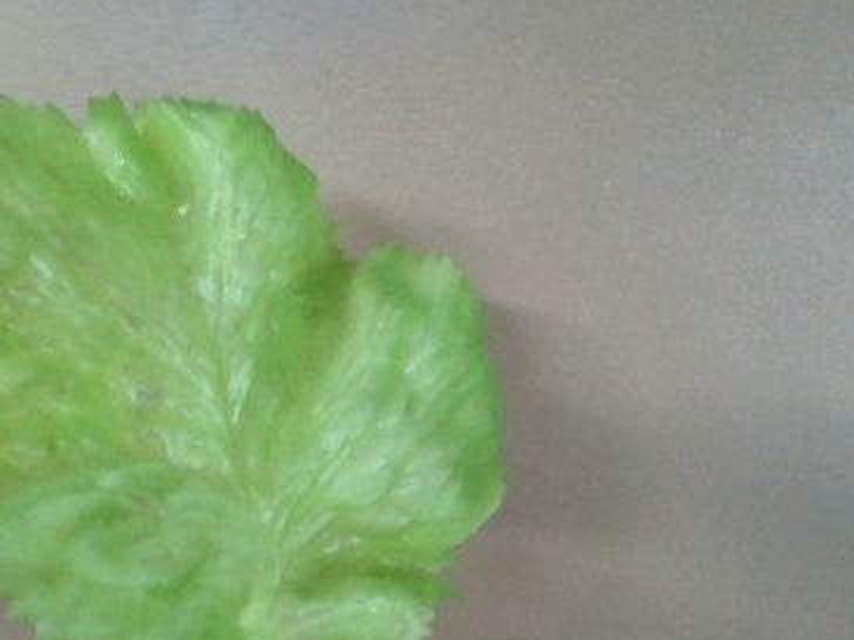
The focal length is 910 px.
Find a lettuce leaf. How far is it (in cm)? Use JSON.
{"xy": [214, 434], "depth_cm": 13.2}
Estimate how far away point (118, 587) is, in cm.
13.2
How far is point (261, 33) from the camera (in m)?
0.23
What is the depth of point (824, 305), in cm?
23.1
